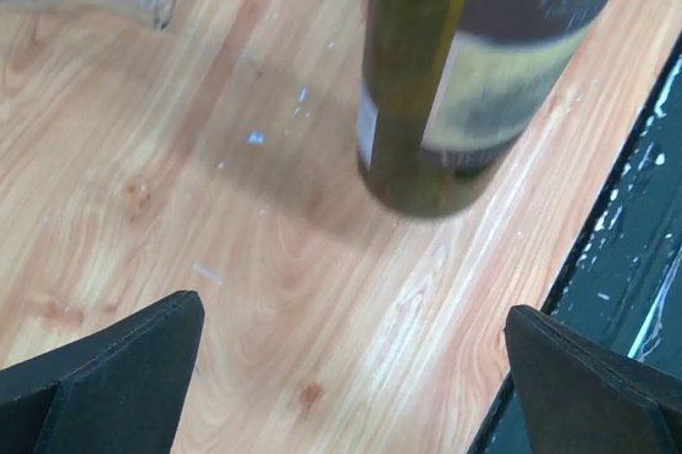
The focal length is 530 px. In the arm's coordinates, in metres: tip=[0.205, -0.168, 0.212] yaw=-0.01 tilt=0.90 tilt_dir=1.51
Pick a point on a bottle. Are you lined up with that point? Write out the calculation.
Bottle: at (483, 11)
Spot straight below the gripper: (334, 277)
Offset right in the picture ≈ 0.031 m
Offset up in the picture ≈ 0.078 m
Picture right, in the arm's axes = (cos(yaw), sin(yaw)) = (cos(-0.01), sin(-0.01)) = (1.000, -0.010)
Picture up, in the arm's axes = (-sin(yaw), cos(yaw)) = (0.010, 1.000)
Move = offset right × picture right + offset up × picture up = 0.031 × (1.000, -0.010) + 0.078 × (0.010, 1.000) = (0.032, 0.078) m
New position = tip + move = (0.205, -0.168) + (0.032, 0.078) = (0.237, -0.090) m
Length of the move = √(0.032² + 0.078²) = 0.084 m
Lined up (within 0.02 m)? 0.084 ≥ 0.02, so no
